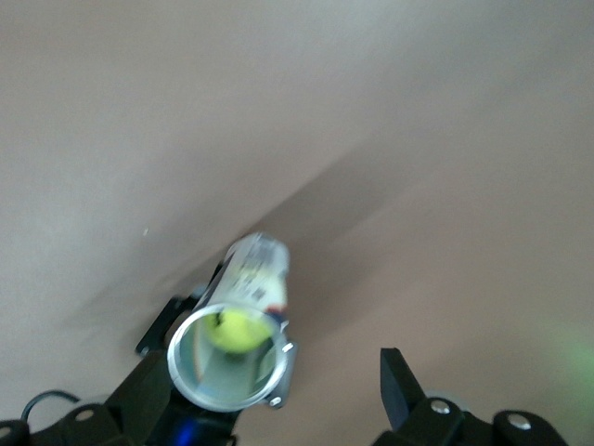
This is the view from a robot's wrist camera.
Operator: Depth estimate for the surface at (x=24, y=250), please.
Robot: 41 cm
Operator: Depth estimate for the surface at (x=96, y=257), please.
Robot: 42 cm
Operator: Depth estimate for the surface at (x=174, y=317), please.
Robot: 41 cm
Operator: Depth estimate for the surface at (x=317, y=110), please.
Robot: 38 cm
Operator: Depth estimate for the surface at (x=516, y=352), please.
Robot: 52 cm
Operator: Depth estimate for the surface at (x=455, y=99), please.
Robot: 39 cm
